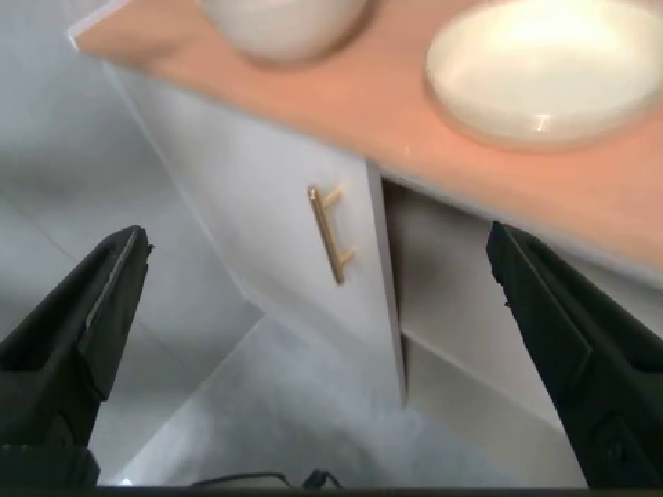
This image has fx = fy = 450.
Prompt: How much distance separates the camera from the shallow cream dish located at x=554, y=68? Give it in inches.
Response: Looks like 13.1 inches.

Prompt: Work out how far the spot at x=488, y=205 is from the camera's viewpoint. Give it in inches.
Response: The depth is 12.0 inches.

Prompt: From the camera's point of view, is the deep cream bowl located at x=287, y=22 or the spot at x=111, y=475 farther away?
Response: Probably the spot at x=111, y=475.

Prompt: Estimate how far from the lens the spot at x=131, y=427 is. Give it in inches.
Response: About 39.2 inches.

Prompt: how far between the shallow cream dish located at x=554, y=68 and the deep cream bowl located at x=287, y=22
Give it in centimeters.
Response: My estimate is 19.7 centimeters.

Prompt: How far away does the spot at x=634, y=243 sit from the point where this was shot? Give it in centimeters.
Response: I'd estimate 25.6 centimeters.

